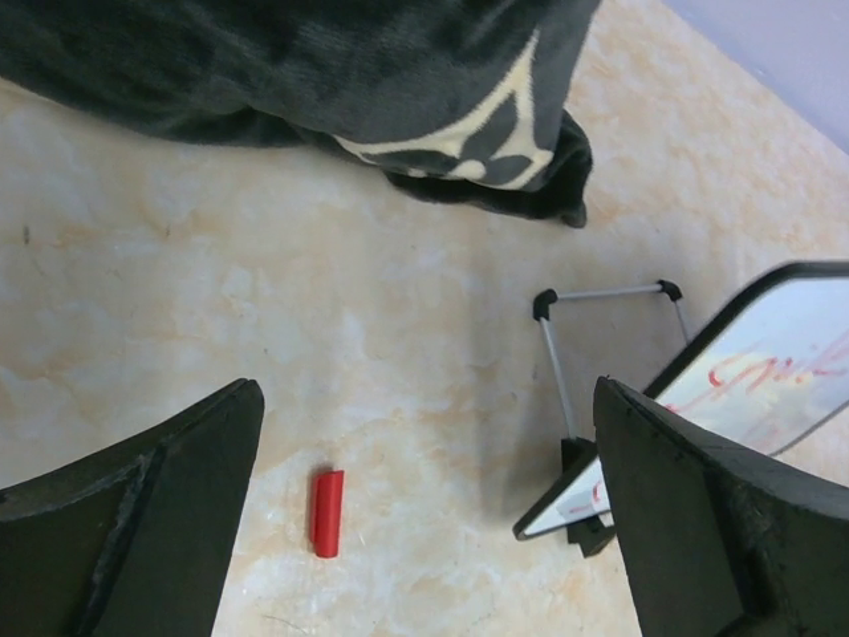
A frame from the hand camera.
To grab the red marker cap near x=328, y=481, should the gripper head left or right in the camera's view?
A. left
B. right
Answer: A
With sorted(objs, key=lambda o: o.x), would the whiteboard near x=828, y=324 appear before or after a detection at the image's centre column?
A. after
B. before
Answer: A
